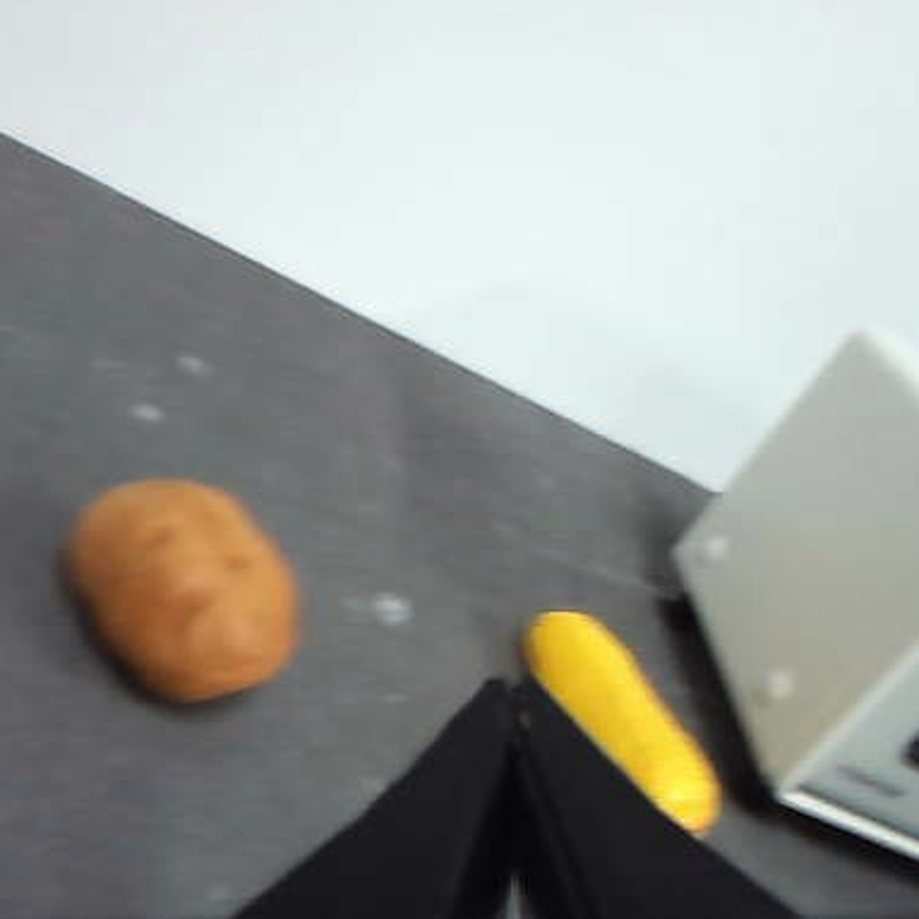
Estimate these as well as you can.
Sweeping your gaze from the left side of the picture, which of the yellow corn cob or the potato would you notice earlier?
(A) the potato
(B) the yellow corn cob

(A)

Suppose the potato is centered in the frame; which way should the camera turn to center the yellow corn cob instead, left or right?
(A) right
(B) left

(A)

